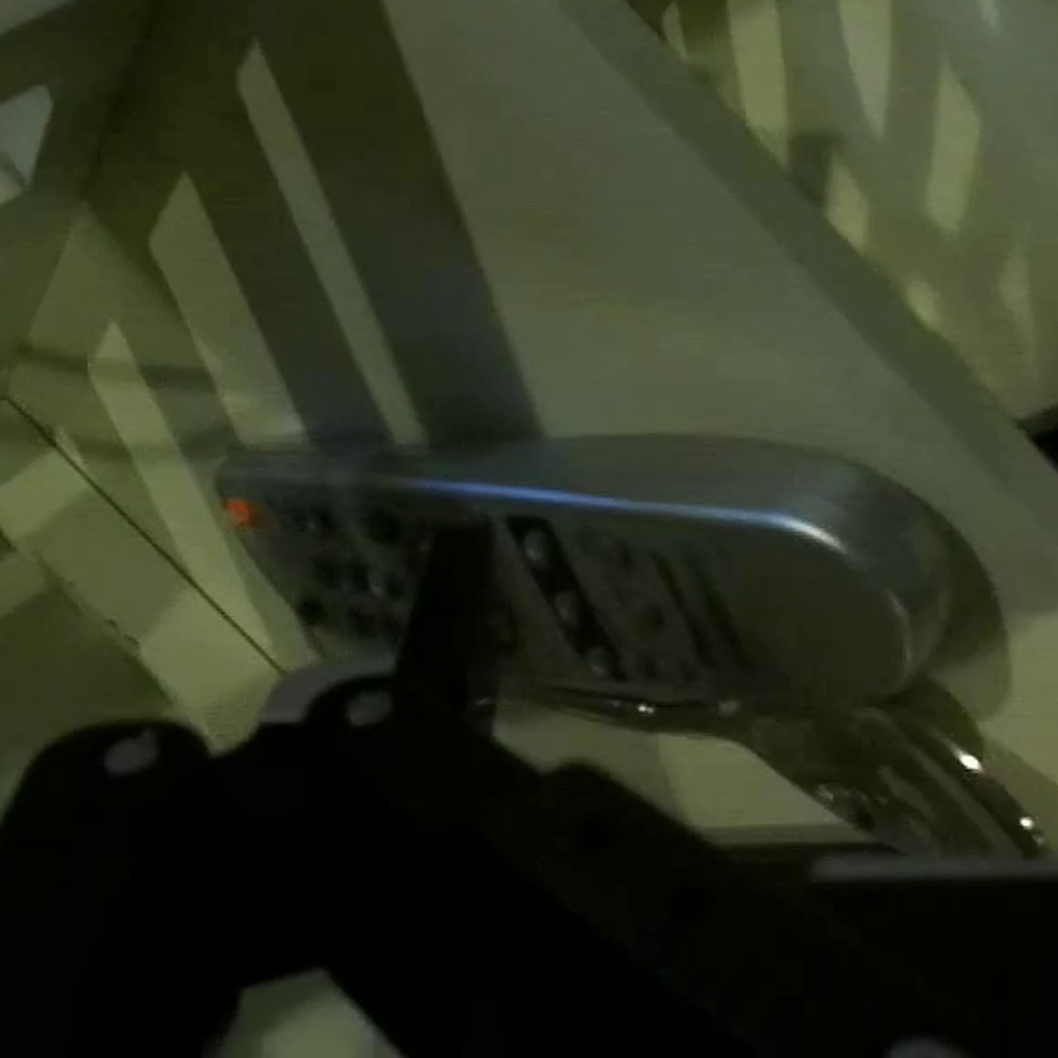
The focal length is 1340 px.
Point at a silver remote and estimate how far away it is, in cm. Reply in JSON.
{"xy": [733, 571], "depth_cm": 19.0}
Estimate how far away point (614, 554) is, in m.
0.204
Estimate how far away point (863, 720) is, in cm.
22.1
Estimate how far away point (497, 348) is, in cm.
23.1
